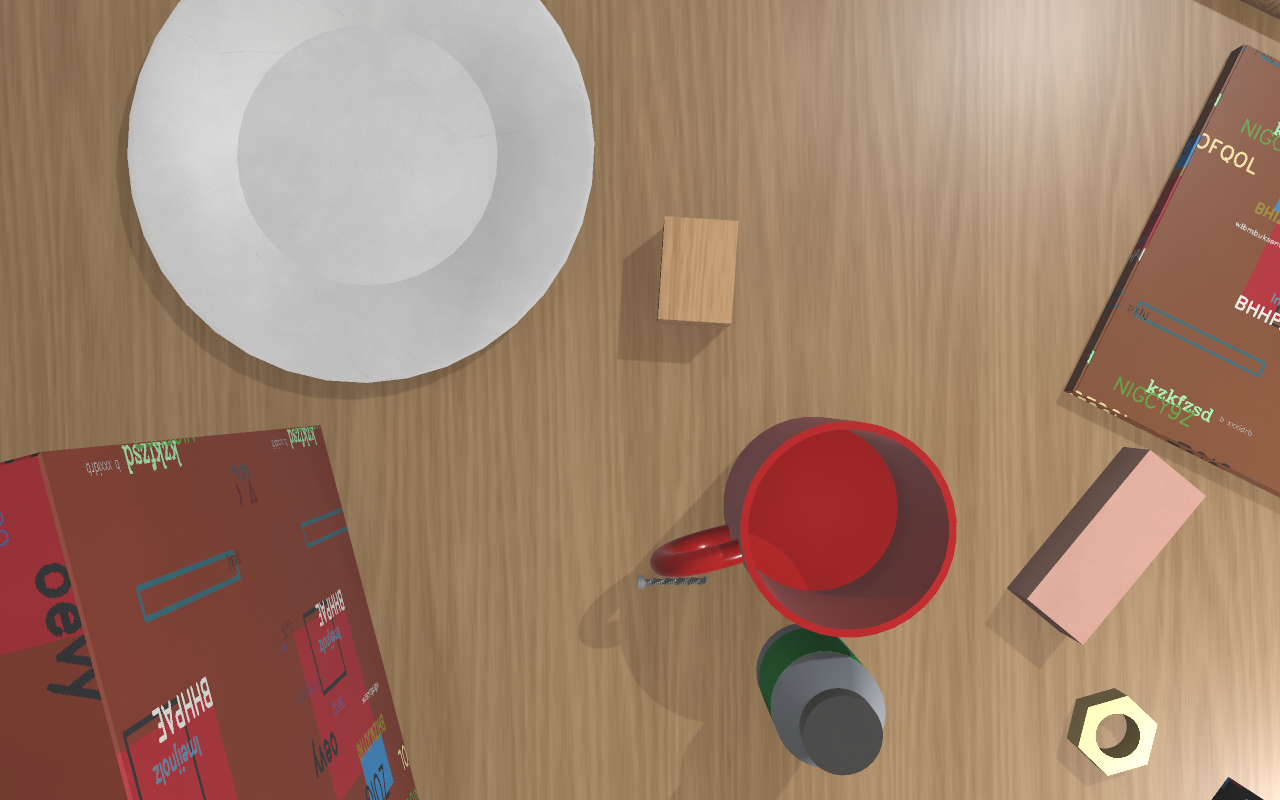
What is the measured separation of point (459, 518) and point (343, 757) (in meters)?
0.14

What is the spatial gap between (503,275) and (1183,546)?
0.34 m

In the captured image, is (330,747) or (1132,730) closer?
(330,747)

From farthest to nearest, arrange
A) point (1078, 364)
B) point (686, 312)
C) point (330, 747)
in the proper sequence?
1. point (1078, 364)
2. point (686, 312)
3. point (330, 747)

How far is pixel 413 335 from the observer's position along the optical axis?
61.1cm

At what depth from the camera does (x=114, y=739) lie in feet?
1.09

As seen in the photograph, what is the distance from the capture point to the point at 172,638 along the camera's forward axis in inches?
15.13

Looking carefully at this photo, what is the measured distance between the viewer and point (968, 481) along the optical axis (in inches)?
24.59

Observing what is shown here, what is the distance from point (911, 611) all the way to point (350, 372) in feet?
0.88

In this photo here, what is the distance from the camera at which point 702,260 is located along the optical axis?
1.914 feet

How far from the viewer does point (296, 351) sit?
60.8 centimetres

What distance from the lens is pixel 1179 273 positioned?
0.61m

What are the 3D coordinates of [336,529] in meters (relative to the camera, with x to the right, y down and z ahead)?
(-0.135, 0.058, 0.603)

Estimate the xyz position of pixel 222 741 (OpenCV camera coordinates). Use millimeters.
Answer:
(-124, 102, 402)

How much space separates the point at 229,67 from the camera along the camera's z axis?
0.61 m

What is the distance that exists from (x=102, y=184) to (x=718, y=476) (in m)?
0.32

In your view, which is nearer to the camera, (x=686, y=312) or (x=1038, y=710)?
(x=686, y=312)
